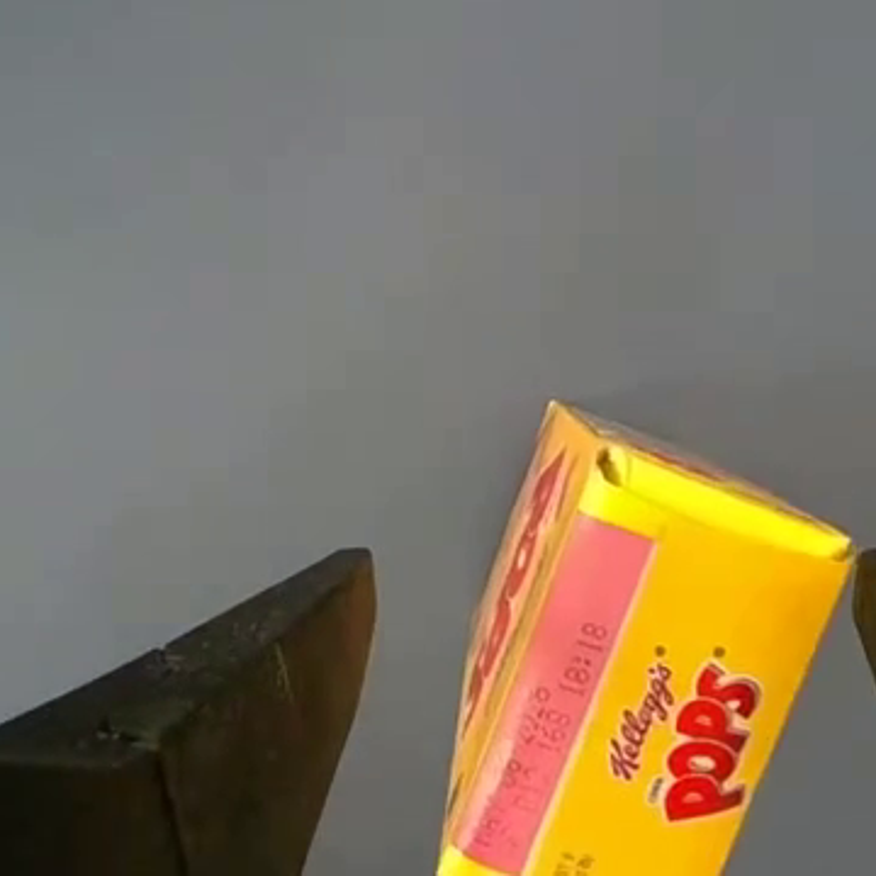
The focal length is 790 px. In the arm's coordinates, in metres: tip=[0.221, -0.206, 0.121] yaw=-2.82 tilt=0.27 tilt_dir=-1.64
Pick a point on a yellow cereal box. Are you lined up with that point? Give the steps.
Yellow cereal box: pixel (667, 582)
Where the gripper would land: (618, 579)
Error right in the picture ≈ 0.007 m
Error up in the picture ≈ 0.000 m
Picture right, in the arm's axes = (cos(yaw), sin(yaw)) = (cos(-2.82), sin(-2.82)) = (-0.949, -0.316)
Picture up, in the arm's axes = (-sin(yaw), cos(yaw)) = (0.316, -0.949)
Move = error right * picture right + error up * picture up = 0.007 * (-0.949, -0.316) + 0.000 * (0.316, -0.949) = (-0.007, -0.002) m
Goal = tip + move = (0.221, -0.206) + (-0.007, -0.002) = (0.214, -0.208) m
Length of the move = sqrt((-0.007)^2 + (-0.002)^2) = 0.007 m
Lined up (within 0.02 m)? 0.007 < 0.02, so yes
